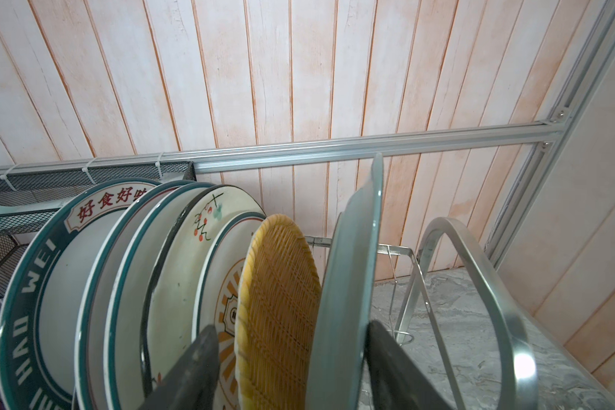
To reach the horizontal middle of the picture, the dark lettered-rim plate @ 40,291 must slide right.
In this picture, the steel dish rack @ 484,272 is positioned, with respect to the dark lettered-rim plate @ 40,291, to the right.
